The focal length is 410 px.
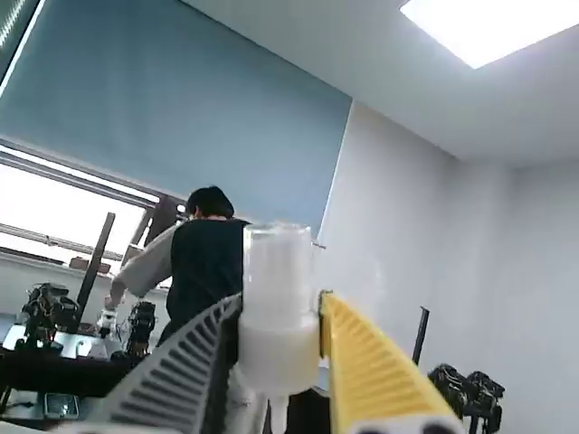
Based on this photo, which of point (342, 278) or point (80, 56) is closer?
point (80, 56)

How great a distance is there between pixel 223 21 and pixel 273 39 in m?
0.317

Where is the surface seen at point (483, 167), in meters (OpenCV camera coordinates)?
(1.579, -0.410, 3.358)

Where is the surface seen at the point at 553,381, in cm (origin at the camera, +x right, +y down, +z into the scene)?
(156.2, 97.3, 242.7)

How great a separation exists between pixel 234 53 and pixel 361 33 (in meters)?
0.774

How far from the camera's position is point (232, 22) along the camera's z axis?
2484mm

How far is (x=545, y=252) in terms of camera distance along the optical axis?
2749 millimetres

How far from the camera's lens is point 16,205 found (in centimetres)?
203.0

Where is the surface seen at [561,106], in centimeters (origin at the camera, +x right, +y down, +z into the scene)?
(159.6, -65.8, 241.1)

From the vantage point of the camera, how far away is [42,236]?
2070 millimetres

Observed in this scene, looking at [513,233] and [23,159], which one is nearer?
[23,159]

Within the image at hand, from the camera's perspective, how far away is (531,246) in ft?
9.310

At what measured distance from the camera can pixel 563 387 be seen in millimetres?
2365

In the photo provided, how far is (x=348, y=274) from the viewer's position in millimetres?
2964

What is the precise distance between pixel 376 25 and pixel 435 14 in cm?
47.7

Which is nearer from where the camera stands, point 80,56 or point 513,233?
point 80,56

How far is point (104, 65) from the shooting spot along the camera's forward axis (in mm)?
2177

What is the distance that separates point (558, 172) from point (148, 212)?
275.0 centimetres

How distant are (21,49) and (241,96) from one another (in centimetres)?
114.9

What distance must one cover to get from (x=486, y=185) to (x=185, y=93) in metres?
2.397

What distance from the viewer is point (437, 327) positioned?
316.8 cm
